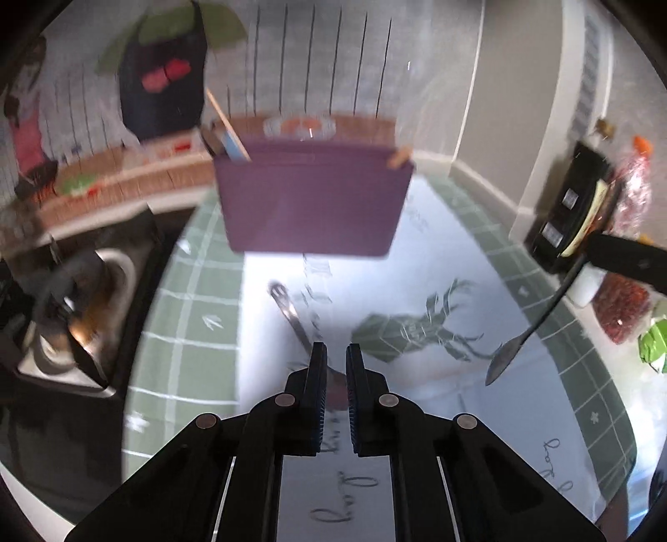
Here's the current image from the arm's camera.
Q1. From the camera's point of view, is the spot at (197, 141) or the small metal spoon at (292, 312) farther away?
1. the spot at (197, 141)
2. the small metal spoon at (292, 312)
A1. 1. the spot at (197, 141)

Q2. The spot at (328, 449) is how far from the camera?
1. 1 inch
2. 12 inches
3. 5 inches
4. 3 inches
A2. 3. 5 inches

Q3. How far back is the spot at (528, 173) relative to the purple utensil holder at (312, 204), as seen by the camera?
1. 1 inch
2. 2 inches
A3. 2. 2 inches

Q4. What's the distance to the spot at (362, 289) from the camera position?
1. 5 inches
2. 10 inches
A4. 2. 10 inches

